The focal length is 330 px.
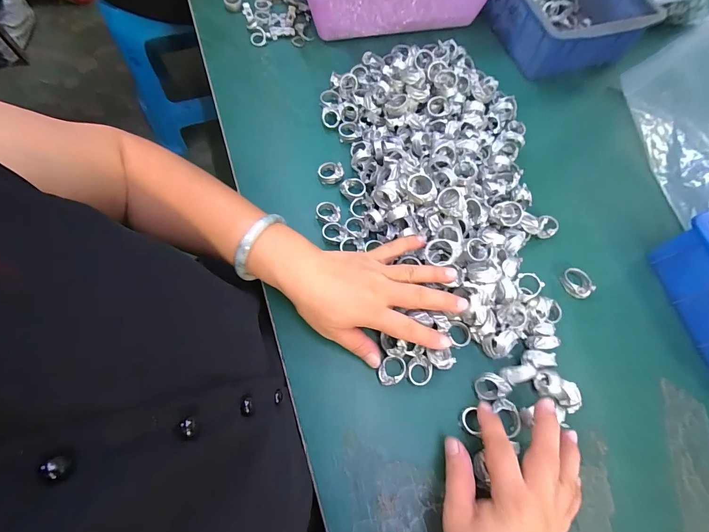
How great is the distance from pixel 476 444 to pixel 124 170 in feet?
1.253

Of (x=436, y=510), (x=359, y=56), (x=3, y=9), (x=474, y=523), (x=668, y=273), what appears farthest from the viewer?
(x=3, y=9)

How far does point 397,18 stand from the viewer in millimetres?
477

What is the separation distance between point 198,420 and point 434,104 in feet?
1.337

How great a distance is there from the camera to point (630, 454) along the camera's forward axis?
1.007 ft

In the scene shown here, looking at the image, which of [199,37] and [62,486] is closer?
[62,486]

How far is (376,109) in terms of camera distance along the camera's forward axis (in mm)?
413

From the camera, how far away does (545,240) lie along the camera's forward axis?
15.18 inches

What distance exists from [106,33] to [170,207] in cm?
159.6

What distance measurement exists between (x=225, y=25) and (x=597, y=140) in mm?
560

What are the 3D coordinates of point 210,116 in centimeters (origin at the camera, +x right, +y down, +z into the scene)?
(-48.2, -49.9, 109.2)

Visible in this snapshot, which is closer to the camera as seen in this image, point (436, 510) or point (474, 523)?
point (474, 523)

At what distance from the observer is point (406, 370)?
31.5 cm

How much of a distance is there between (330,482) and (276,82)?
46.8 cm

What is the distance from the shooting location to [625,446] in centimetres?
31.0

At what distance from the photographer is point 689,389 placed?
1.098ft

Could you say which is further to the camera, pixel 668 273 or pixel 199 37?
pixel 199 37

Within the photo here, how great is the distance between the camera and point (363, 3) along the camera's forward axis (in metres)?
0.474

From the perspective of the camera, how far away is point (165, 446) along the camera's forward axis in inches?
5.93

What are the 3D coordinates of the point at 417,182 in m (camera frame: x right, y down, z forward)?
(0.066, -0.088, 0.349)

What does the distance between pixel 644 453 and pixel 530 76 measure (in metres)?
0.483

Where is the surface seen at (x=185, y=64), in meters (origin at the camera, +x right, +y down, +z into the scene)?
(-0.668, -0.794, 1.283)

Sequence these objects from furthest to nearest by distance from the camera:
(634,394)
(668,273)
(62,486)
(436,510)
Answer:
(668,273) > (634,394) > (436,510) > (62,486)
